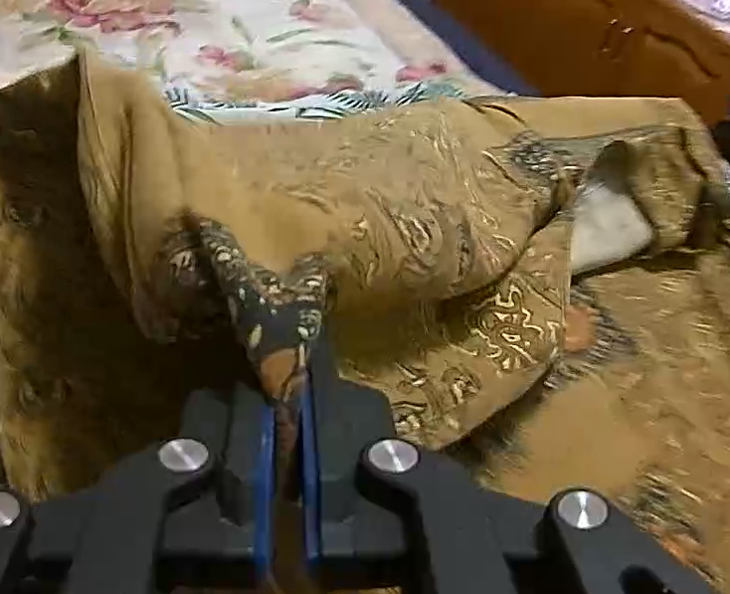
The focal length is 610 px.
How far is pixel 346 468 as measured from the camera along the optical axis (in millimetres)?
85

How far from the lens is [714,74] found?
126.0 centimetres

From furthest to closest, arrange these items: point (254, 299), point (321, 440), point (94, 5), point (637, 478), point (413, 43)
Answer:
point (413, 43) → point (94, 5) → point (637, 478) → point (254, 299) → point (321, 440)

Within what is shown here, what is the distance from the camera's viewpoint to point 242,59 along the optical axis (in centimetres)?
99.7

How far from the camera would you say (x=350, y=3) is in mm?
1327

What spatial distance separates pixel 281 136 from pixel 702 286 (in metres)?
0.309

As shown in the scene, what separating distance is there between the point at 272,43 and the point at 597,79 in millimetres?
999

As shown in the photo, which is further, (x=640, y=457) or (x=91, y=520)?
(x=640, y=457)

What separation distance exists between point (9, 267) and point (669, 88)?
160.0 centimetres

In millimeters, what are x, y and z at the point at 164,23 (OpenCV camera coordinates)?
(-376, -510, 1026)

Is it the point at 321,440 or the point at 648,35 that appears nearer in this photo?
the point at 321,440

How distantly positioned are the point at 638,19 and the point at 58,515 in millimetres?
1720

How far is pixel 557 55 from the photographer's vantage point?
1692 mm

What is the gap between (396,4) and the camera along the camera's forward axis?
1.403 meters

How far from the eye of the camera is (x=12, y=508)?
64 millimetres

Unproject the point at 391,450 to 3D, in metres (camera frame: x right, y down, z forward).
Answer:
(0.004, 0.022, 0.085)

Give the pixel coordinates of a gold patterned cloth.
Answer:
[394, 211]

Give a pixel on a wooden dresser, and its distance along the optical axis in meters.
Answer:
(572, 10), 1.590 meters

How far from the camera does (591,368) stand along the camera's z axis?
0.964ft
